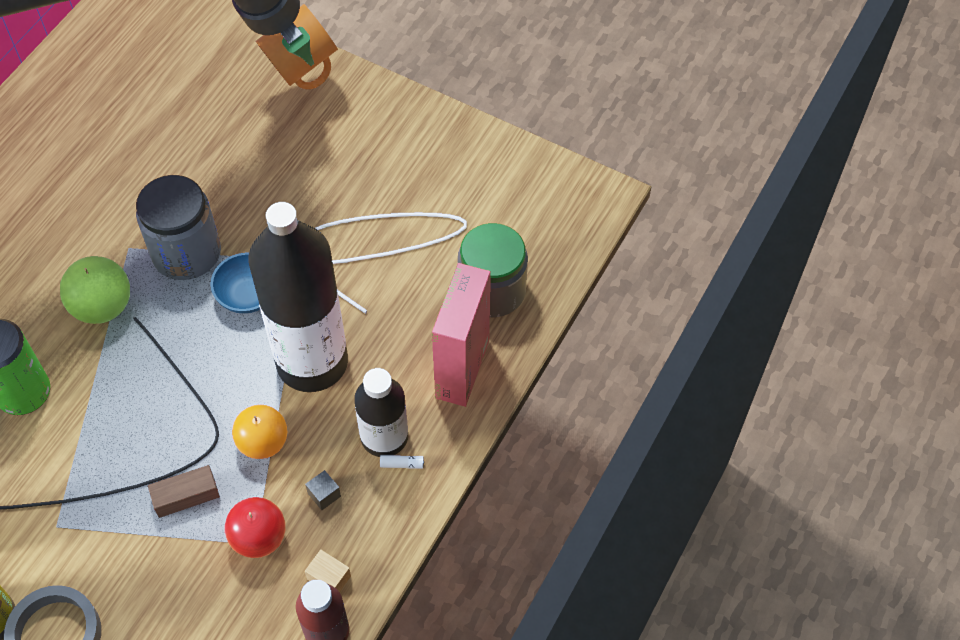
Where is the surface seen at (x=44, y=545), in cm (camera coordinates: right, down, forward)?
(-49.0, 25.4, 154.9)

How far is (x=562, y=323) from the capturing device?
169.6 centimetres

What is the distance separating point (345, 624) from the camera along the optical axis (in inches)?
57.63

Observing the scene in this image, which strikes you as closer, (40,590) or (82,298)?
(40,590)

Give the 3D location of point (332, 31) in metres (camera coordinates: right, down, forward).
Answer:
(-0.301, -0.588, 2.803)

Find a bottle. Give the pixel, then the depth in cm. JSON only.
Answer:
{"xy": [299, 301], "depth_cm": 146.5}

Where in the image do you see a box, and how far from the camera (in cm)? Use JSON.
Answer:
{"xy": [461, 334], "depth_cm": 150.3}

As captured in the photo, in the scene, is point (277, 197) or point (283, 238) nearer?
point (283, 238)

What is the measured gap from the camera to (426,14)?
282.7 centimetres

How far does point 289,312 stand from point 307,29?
457 millimetres

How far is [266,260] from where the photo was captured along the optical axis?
143.2 centimetres

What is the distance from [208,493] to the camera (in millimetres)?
1558

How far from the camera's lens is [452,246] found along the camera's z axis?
5.749 feet

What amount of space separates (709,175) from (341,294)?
1.128 m

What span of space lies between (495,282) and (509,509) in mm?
746

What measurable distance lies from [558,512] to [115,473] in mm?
894

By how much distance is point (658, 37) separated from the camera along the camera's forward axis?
2.799 metres

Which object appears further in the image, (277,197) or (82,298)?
(277,197)

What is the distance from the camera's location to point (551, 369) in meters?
2.415
